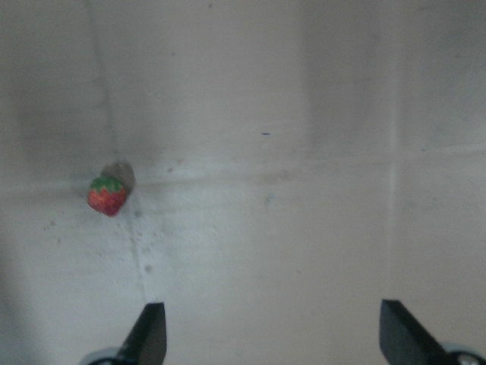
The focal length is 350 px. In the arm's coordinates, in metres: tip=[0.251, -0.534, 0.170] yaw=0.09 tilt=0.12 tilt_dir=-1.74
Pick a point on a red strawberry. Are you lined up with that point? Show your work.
Red strawberry: pixel (107, 197)
Where the gripper would land: (263, 206)
Gap right in the image: about -0.133 m
Gap up in the image: about 0.019 m
Image right, in the arm's axes = (cos(yaw), sin(yaw)) = (cos(0.09), sin(0.09)) = (0.996, 0.090)
Image up, in the arm's axes = (-sin(yaw), cos(yaw)) = (-0.090, 0.996)
Move = gap right * image right + gap up * image up = -0.133 * (0.996, 0.090) + 0.019 * (-0.090, 0.996) = (-0.134, 0.007) m
Target = tip + move = (0.251, -0.534) + (-0.134, 0.007) = (0.117, -0.527) m
Length of the move = sqrt((-0.134)^2 + 0.007^2) = 0.134 m
Lined up (within 0.02 m)? 0.134 >= 0.02, so no
